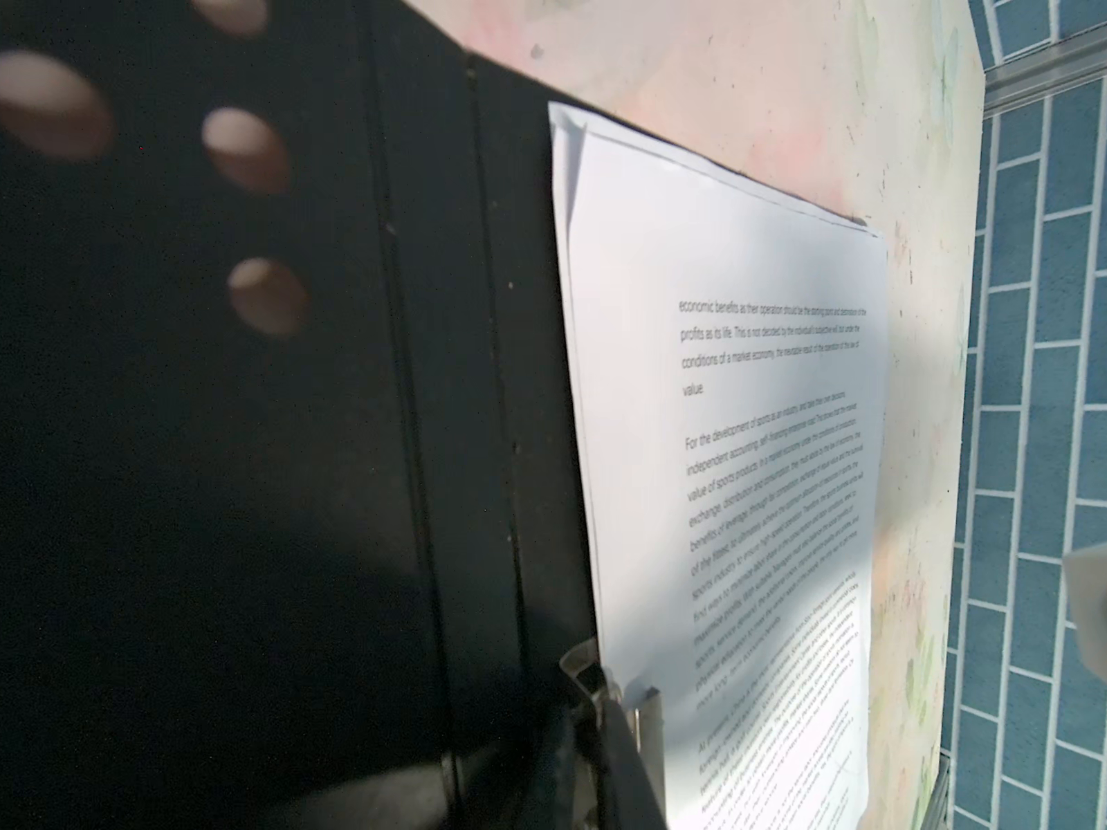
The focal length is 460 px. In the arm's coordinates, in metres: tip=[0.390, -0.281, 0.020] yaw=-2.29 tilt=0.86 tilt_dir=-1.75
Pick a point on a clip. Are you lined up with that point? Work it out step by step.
Clip: pixel (583, 668)
Spot straight below the gripper: (565, 710)
Offset right in the picture ~ 0.005 m
Offset up in the picture ~ 0.007 m
Picture right, in the arm's axes = (cos(yaw), sin(yaw)) = (cos(-2.29), sin(-2.29)) = (-0.659, -0.752)
Picture up, in the arm's axes = (-sin(yaw), cos(yaw)) = (0.752, -0.659)
Move = offset right * picture right + offset up * picture up = 0.005 * (-0.659, -0.752) + 0.007 * (0.752, -0.659) = (0.002, -0.008) m
Target = tip + move = (0.390, -0.281) + (0.002, -0.008) = (0.392, -0.289) m
Distance to move = sqrt(0.002**2 + (-0.008)**2) = 0.008 m
Lined up (within 0.02 m)? 0.008 < 0.02, so yes
